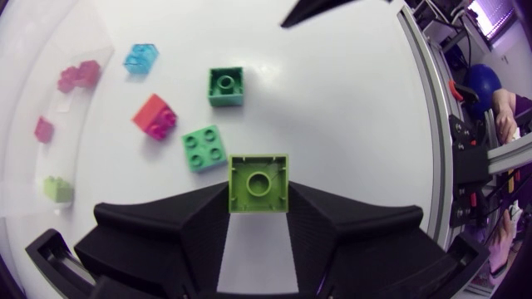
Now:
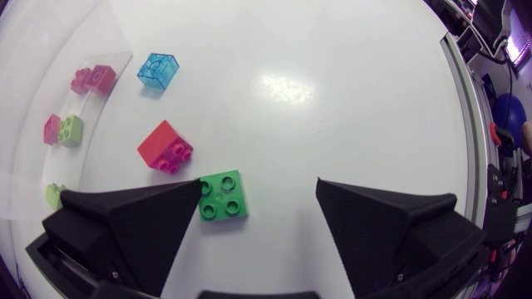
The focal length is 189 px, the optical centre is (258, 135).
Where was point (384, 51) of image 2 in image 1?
[338, 24]
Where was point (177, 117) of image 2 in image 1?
[161, 94]
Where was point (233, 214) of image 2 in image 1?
[216, 159]
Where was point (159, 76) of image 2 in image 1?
[143, 62]
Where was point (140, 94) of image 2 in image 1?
[126, 80]
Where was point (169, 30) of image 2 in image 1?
[146, 23]
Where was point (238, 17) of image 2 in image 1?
[206, 7]
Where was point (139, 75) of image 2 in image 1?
[124, 63]
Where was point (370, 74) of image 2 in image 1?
[324, 44]
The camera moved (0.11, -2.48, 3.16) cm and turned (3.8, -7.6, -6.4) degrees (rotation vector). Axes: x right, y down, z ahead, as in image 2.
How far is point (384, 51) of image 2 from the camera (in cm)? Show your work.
In image 1: (338, 24)
Lens distortion: too large to triangulate
Estimated depth: about 18.9 cm
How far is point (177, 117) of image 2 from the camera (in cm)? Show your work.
In image 1: (161, 94)
Lens distortion: too large to triangulate
Estimated depth: about 15.9 cm
